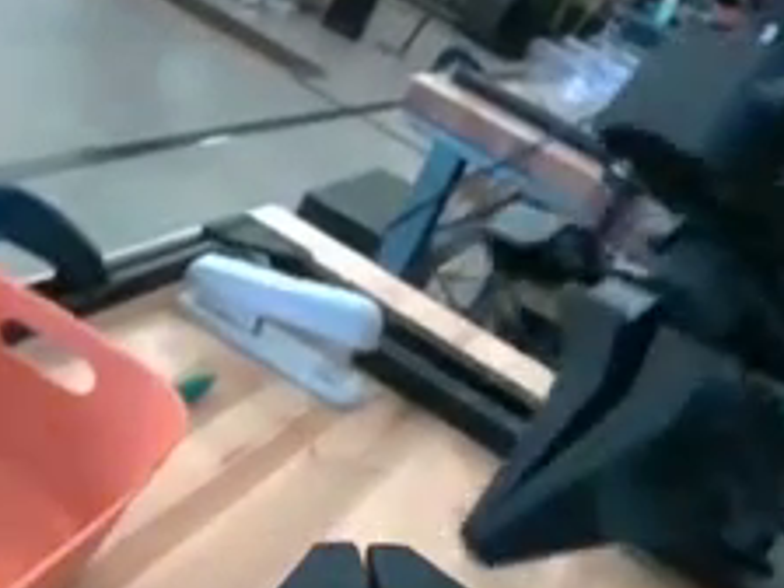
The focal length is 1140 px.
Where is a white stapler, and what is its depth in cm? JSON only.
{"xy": [295, 323], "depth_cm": 66.9}
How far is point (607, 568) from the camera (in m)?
0.633
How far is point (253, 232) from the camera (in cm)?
79.8
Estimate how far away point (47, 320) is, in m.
0.457
